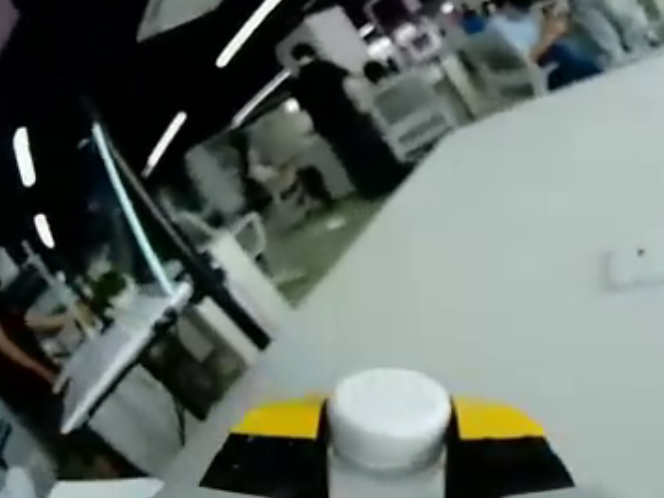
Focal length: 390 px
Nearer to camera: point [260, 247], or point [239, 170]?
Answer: point [260, 247]
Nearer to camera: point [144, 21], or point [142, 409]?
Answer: point [142, 409]
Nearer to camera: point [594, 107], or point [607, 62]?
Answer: point [594, 107]
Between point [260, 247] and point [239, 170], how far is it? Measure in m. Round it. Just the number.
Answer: 2.4
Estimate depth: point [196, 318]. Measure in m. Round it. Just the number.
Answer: 2.0
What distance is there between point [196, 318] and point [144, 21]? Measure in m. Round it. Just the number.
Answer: 2.3
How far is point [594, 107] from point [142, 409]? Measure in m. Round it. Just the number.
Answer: 1.8
